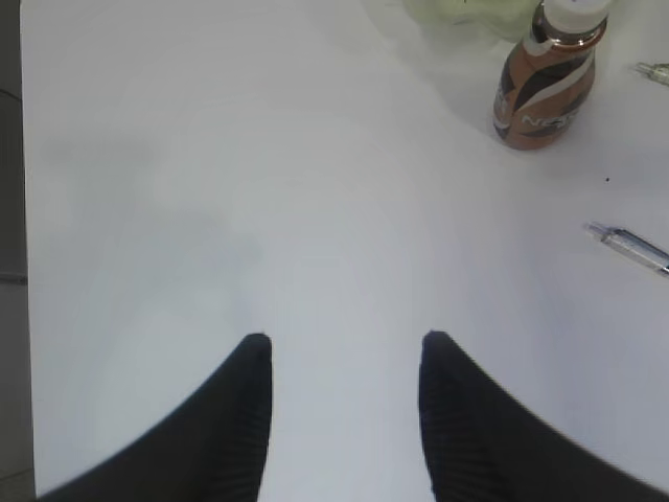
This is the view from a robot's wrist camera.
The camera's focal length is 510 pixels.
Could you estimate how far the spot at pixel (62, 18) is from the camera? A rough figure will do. 52 centimetres
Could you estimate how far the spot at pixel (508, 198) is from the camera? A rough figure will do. 40 centimetres
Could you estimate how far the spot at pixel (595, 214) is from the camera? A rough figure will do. 39 centimetres
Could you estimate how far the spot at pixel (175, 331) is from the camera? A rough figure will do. 44 centimetres
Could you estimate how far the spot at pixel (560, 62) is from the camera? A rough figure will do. 29 centimetres
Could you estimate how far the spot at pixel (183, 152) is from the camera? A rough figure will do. 47 centimetres
